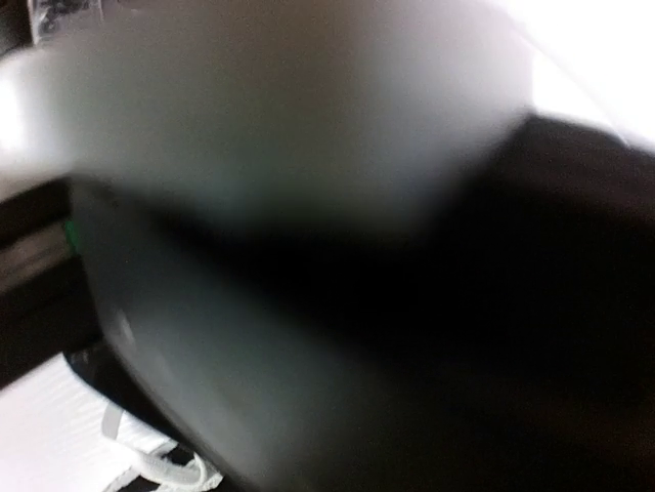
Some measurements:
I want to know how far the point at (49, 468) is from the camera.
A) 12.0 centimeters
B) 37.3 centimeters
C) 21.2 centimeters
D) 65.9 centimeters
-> A
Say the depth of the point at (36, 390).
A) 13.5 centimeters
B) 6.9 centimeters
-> A
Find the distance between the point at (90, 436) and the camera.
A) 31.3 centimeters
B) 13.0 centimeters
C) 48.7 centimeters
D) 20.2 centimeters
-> B
